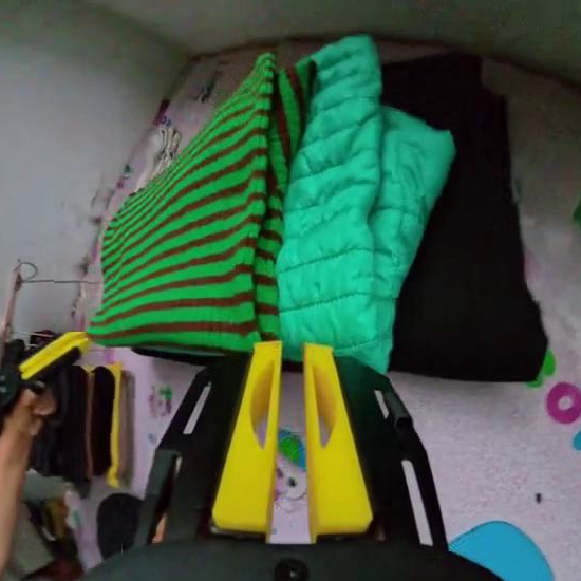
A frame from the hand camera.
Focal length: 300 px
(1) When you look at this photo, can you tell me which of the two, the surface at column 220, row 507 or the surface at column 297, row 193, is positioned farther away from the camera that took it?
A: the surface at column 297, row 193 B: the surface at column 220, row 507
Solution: A: the surface at column 297, row 193
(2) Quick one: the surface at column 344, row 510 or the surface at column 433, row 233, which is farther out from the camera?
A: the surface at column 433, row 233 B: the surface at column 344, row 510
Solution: A: the surface at column 433, row 233
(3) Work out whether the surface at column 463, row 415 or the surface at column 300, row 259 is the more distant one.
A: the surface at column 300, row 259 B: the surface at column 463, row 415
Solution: B: the surface at column 463, row 415
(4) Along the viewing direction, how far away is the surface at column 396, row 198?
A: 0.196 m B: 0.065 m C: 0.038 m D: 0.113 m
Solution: A: 0.196 m
